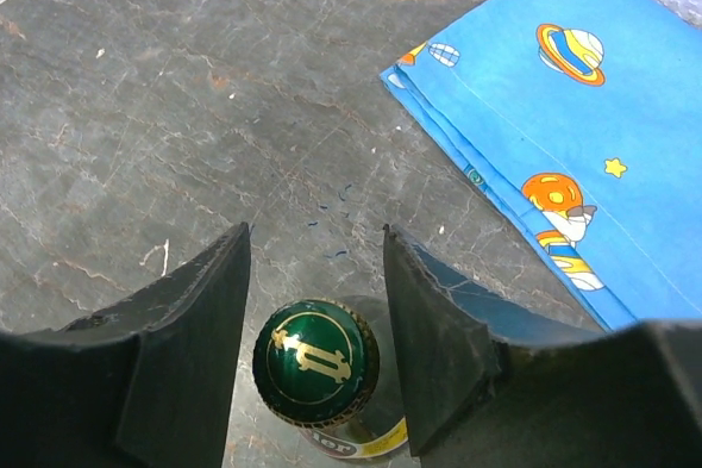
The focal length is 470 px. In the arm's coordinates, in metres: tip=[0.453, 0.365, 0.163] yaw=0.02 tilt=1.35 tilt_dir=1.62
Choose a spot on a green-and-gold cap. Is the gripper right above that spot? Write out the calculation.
Green-and-gold cap: pixel (317, 354)
Where the gripper would land: (352, 320)
Offset right in the picture ~ 0.006 m (measured in the arm's xy plane; from this camera angle, the point appears left of the landing spot)
Offset up in the picture ~ -0.039 m
Picture right, in the arm's axes = (cos(yaw), sin(yaw)) = (cos(0.02), sin(0.02)) = (1.000, 0.020)
Picture up, in the arm's axes = (-sin(yaw), cos(yaw)) = (-0.020, 1.000)
Move = offset right * picture right + offset up * picture up = 0.006 * (1.000, 0.020) + (-0.039) * (-0.020, 1.000) = (0.007, -0.039) m
Target = tip + move = (0.453, 0.365) + (0.007, -0.039) = (0.460, 0.326) m
Length of the move = sqrt(0.007**2 + (-0.039)**2) = 0.040 m
Lined up (within 0.02 m)? 0.040 >= 0.02, so no
